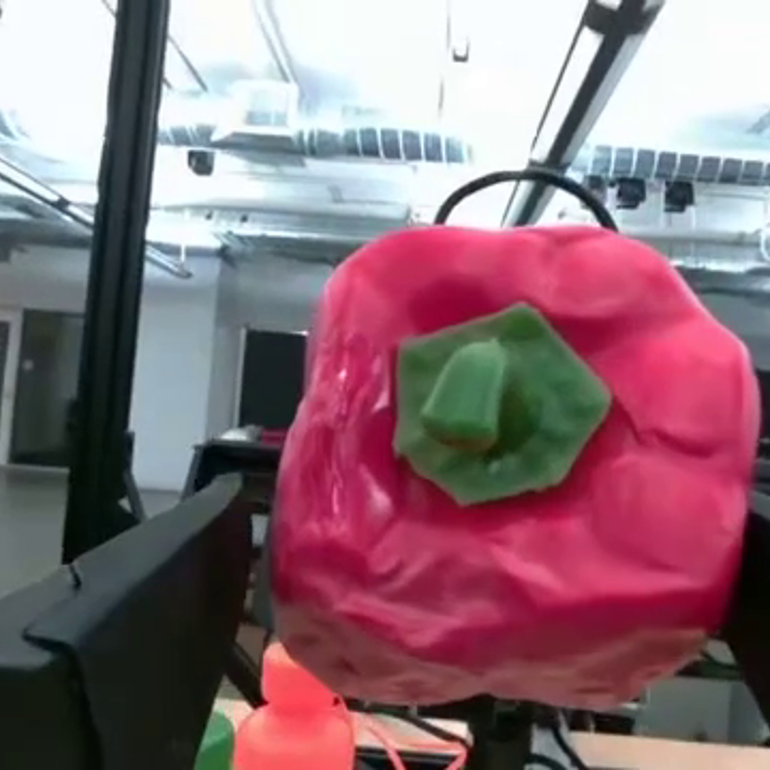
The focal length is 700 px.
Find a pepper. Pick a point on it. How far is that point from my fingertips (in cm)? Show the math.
Where the fingertips would meet: at (471, 507), depth ≈ 10.9 cm
Pepper: at (520, 450), depth ≈ 8.5 cm
Forward = object depth - fingertip depth = 8.5 - 10.9 = -2.4 cm
Right of the fingertips ≈ 0.4 cm
Down from the fingertips ≈ -1.1 cm
Distance = sqrt(forward^2 + right^2 + down^2) = sqrt((-2.4)^2 + 0.4^2 + (-1.1)^2) = 2.7 cm
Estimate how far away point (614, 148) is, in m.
3.486
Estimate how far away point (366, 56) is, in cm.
316.6
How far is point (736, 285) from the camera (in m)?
4.728
